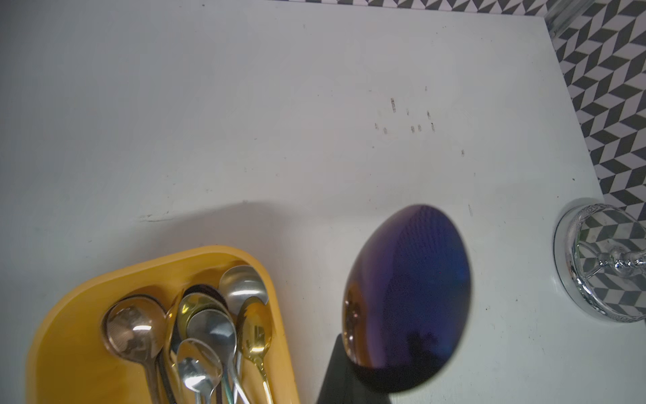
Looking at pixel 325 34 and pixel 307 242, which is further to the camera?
pixel 325 34

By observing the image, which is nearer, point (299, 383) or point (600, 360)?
point (299, 383)

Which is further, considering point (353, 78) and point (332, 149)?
point (353, 78)

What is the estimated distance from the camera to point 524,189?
33.0cm

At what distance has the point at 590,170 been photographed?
36.0 centimetres

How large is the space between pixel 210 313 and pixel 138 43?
1.076 ft

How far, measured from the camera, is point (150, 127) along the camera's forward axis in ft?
0.872

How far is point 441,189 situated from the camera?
1.009ft

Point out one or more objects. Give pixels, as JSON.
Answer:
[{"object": "dark purple spoon", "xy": [408, 298]}]

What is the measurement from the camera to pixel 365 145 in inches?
11.99

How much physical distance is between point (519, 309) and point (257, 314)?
319 mm

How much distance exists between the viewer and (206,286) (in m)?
0.212

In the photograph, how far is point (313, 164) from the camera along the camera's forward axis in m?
0.287

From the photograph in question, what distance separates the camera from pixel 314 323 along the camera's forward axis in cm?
24.5

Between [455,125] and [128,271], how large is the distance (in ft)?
1.347

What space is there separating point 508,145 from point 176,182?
0.457 metres

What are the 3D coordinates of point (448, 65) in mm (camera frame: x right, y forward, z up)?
(183, 361, 214)

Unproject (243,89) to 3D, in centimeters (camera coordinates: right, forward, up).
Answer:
(-11.8, 29.6, 14.6)
